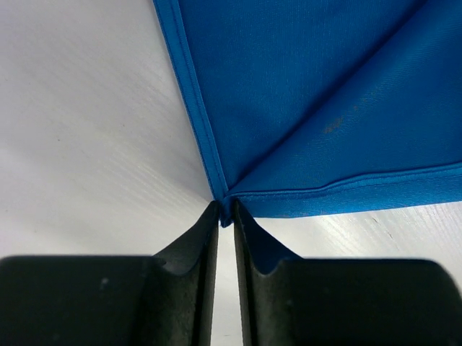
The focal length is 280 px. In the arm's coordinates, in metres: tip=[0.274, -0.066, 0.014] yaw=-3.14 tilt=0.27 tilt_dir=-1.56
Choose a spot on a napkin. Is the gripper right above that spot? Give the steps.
Napkin: pixel (303, 94)
Where the gripper would land: (225, 202)
Error right in the picture ≈ 0.033 m
Error up in the picture ≈ 0.060 m
Picture right, in the arm's axes = (cos(yaw), sin(yaw)) = (cos(-3.14), sin(-3.14)) = (-1.000, -0.002)
Picture up, in the arm's axes = (-sin(yaw), cos(yaw)) = (0.002, -1.000)
Move = error right × picture right + error up × picture up = 0.033 × (-1.000, -0.002) + 0.060 × (0.002, -1.000) = (-0.033, -0.060) m
New position = tip + move = (0.274, -0.066) + (-0.033, -0.060) = (0.241, -0.126) m
Distance to move = √((-0.033)² + (-0.060)²) = 0.068 m
Lined up (within 0.02 m)? 0.068 ≥ 0.02, so no
